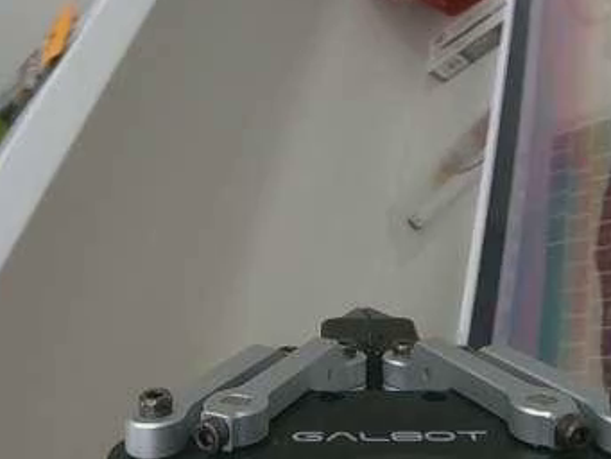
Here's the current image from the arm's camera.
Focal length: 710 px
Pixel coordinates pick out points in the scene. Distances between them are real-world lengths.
Calculate the distance from the spot at pixel <131, 377> to the spot at pixel <389, 113>. approx. 40.1 centimetres
Calculate the distance from the spot at pixel <567, 121> to the spot at pixel <178, 9>. approx. 42.5 centimetres
Calculate the distance from the spot at pixel <362, 33> to the spot at pixel <85, 101>. approx. 55.5 centimetres
The spot at pixel <362, 33> or the spot at pixel <567, 4>, farther from camera? the spot at pixel <362, 33>
From this vantage point, how far off is the spot at pixel <389, 113>? approx. 75.2 centimetres
How far does the spot at pixel <178, 9> lie from the point of view of this shot? approx. 61.7 centimetres
